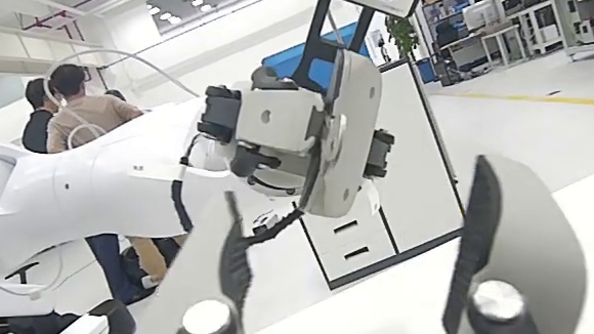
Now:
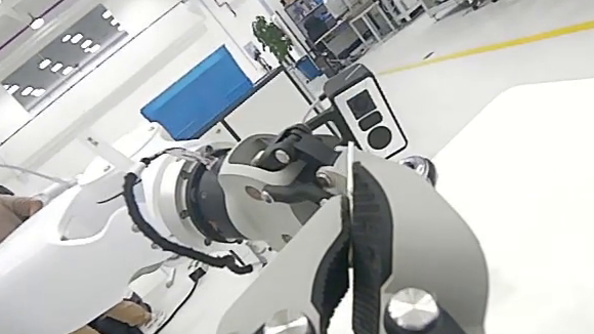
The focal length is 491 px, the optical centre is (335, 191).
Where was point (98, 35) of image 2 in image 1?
out of view
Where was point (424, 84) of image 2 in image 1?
[539, 120]
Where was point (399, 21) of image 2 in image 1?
[533, 50]
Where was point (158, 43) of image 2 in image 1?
[293, 6]
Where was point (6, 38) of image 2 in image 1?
out of view
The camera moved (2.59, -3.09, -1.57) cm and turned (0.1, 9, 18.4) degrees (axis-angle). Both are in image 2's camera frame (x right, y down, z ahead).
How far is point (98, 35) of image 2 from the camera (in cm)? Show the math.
In image 1: out of view, so can't triangulate
Estimated depth ~ 681.5 cm
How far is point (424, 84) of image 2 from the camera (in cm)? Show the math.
In image 1: (539, 120)
Lens distortion: small
With the camera's turn undone = (539, 120) rotated by (-0.1, -9, -18.4) degrees = (424, 78)
Parallax in y = 78 - 84 = -6 px, too small to triangulate
Estimated depth ~ 423.8 cm
